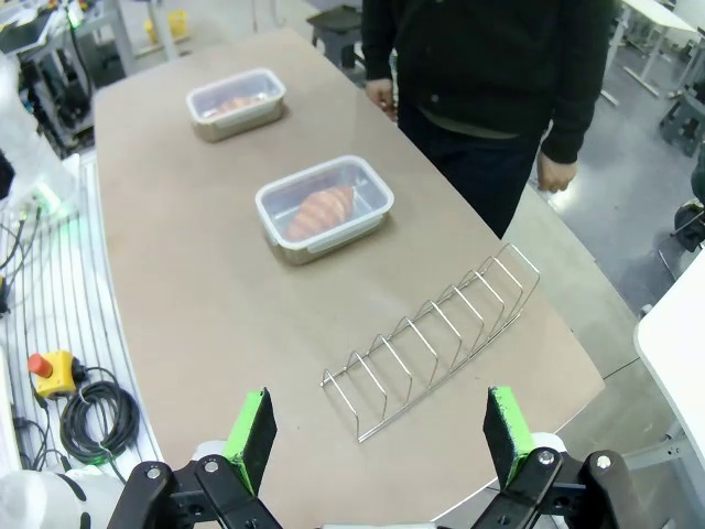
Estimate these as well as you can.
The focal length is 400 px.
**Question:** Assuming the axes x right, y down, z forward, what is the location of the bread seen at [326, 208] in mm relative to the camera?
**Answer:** -41, -107, 622

